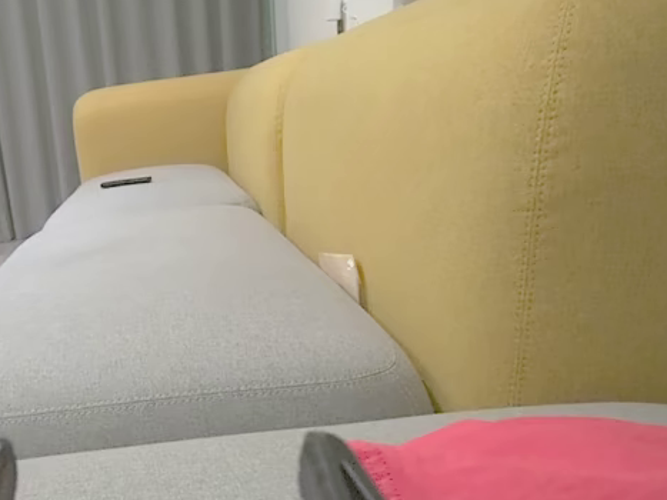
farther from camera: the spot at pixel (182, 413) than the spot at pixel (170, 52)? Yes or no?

No

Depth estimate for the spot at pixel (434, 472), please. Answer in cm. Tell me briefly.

Close to 26.3 centimeters.

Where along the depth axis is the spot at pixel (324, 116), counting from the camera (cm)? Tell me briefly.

Its depth is about 123.7 centimeters.

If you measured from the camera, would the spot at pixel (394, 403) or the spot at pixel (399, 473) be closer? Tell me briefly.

The nearer one is the spot at pixel (399, 473).

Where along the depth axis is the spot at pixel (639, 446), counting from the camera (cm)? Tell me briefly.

29.5 centimeters, roughly.

